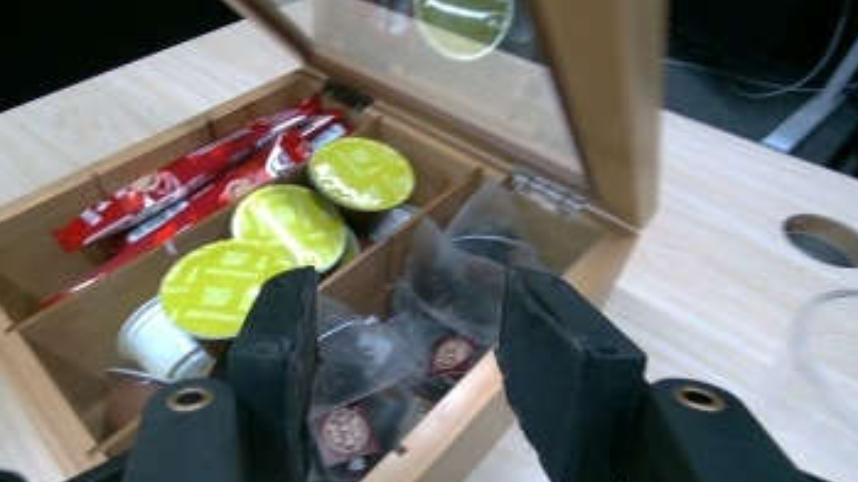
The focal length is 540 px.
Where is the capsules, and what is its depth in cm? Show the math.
Pixel: (291, 225)
Endpoints: (243, 201), (345, 243)
Span in pixels = √((345 − 243)² + (243 − 201)²) = 110 px
Actual span ≈ 5.2 cm
Distance from the camera = focal length × actual span ÷ span in pixels = 540 × 5.2 ÷ 110 = 25.5 cm
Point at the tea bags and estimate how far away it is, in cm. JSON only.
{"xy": [433, 298], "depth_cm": 22.5}
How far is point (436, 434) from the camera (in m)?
0.174
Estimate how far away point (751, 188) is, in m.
0.376
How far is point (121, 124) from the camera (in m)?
0.437
